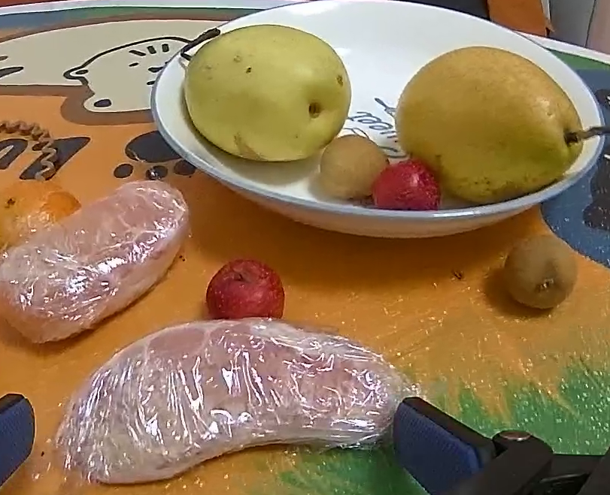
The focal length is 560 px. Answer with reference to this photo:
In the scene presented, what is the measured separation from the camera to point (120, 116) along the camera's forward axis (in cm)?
30.3

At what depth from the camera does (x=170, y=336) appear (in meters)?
0.16

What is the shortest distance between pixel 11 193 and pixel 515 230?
0.20 m

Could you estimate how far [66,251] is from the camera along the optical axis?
0.585 ft

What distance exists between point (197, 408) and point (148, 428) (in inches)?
0.59

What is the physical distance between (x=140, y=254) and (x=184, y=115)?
0.08 metres

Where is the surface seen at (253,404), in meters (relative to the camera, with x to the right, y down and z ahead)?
(-0.014, 0.043, 0.150)

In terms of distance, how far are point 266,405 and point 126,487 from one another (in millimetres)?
49

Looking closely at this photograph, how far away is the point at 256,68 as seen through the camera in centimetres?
20.9

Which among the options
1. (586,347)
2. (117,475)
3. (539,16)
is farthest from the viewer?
(539,16)

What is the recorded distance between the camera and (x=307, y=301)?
0.657 feet

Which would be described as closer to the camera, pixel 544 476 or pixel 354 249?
pixel 544 476

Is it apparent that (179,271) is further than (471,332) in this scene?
Yes

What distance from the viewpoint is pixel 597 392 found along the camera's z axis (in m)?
0.17

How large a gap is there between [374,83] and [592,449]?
220mm

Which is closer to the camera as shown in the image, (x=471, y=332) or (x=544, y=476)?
(x=544, y=476)

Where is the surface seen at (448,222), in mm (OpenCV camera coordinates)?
(47, -8, 179)

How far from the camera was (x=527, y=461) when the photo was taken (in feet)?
0.27

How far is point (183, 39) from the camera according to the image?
385 millimetres

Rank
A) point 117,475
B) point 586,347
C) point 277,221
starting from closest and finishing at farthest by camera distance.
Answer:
1. point 117,475
2. point 586,347
3. point 277,221

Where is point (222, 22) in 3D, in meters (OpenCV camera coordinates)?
(-0.060, -0.175, 0.408)

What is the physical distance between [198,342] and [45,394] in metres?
0.06

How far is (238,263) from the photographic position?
187 millimetres
